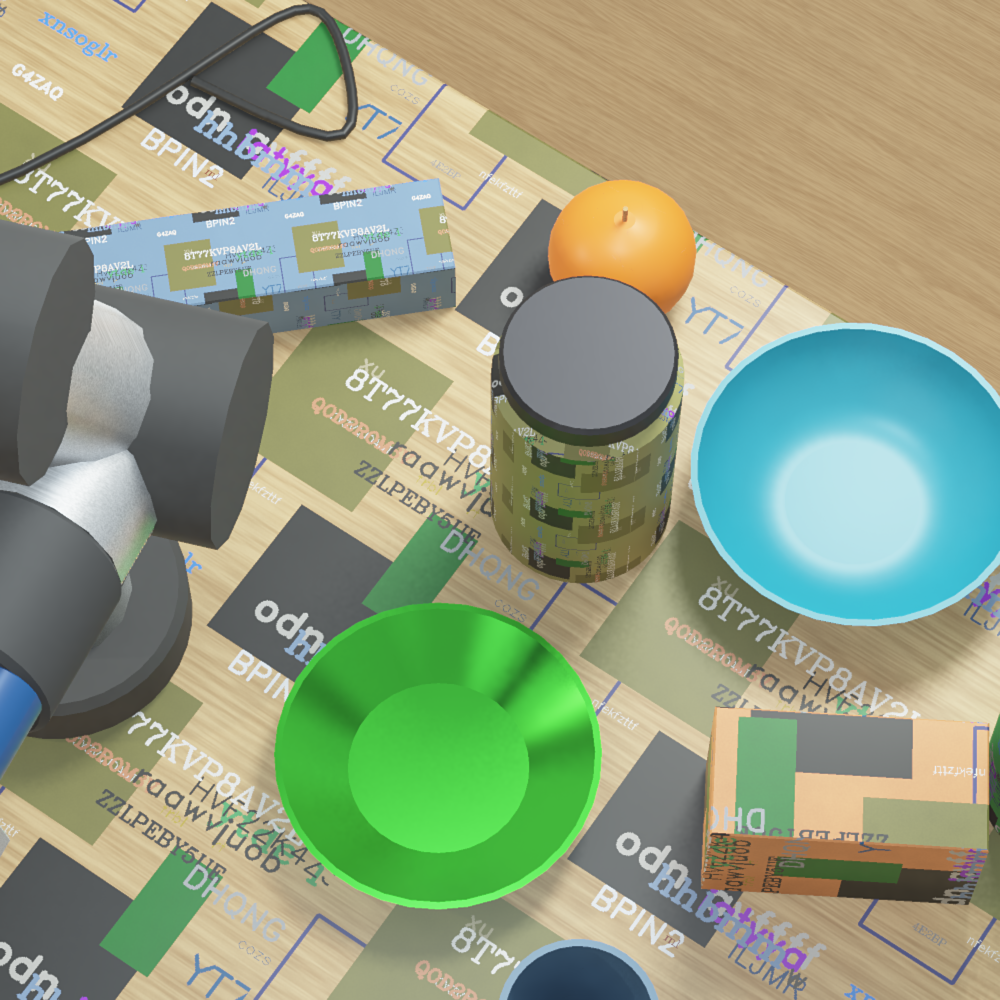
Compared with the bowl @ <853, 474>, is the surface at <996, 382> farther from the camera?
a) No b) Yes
b
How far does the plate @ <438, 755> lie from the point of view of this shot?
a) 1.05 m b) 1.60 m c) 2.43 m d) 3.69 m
b
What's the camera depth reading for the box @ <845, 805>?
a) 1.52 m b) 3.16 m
a
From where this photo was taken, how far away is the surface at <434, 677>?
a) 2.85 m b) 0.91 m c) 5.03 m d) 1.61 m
d
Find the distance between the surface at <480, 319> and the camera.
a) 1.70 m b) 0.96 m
a
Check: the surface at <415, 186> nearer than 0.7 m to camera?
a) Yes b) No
b
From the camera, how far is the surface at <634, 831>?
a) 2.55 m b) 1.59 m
b
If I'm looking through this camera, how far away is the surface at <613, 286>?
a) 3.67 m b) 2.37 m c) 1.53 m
c
